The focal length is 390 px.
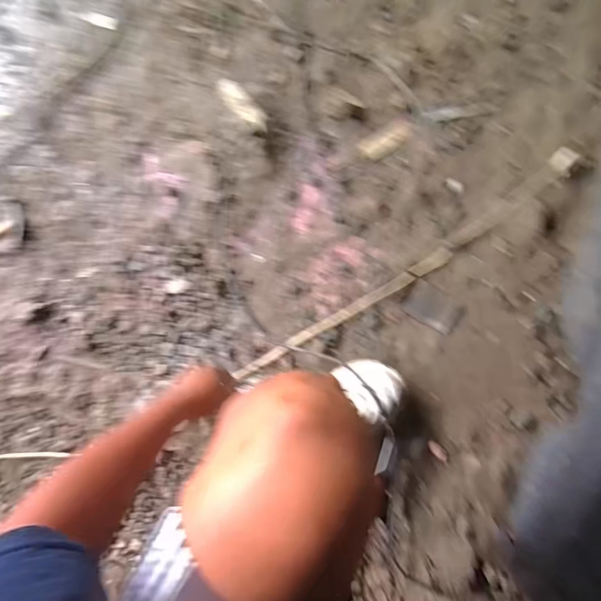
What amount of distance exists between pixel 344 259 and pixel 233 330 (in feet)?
0.882

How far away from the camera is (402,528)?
0.735 meters

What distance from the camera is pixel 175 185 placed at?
0.851m

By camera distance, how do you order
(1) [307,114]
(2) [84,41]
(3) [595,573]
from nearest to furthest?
(3) [595,573] < (1) [307,114] < (2) [84,41]

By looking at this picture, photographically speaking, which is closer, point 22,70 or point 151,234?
point 151,234

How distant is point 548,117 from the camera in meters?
0.763

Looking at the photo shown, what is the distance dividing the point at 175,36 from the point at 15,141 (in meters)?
0.444

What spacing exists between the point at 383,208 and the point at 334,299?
0.686 feet

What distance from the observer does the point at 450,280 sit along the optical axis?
77.6 cm

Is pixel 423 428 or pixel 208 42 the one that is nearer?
pixel 423 428

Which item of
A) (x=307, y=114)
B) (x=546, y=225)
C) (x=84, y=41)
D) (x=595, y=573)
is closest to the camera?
(x=595, y=573)

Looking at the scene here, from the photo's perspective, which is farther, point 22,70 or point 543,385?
point 22,70

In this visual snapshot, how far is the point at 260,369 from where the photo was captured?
2.580 ft

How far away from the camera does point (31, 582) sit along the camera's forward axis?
0.767 feet

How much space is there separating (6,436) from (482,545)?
97.9 cm

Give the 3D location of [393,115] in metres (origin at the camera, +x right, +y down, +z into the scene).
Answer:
(0.191, -0.381, 0.812)

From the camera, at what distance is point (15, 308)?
34.18 inches

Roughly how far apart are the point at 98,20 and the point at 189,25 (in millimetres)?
228

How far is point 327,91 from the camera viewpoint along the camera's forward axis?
0.806m

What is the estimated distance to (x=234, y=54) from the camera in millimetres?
864

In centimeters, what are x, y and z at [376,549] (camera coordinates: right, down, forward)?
(14.3, 47.0, 74.6)

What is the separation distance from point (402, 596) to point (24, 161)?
119.3 centimetres

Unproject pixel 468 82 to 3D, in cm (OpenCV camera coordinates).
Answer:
(33.7, -43.7, 79.3)
